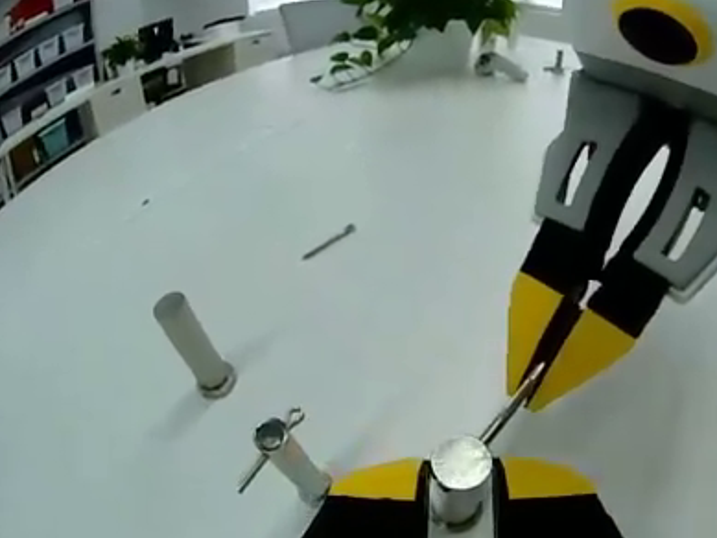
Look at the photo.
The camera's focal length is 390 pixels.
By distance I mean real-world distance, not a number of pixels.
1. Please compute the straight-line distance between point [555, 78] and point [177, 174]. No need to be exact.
832 mm.
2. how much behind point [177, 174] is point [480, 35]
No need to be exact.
329 mm.
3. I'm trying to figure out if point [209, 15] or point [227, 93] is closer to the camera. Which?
Point [227, 93].
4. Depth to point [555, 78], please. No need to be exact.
774 mm.
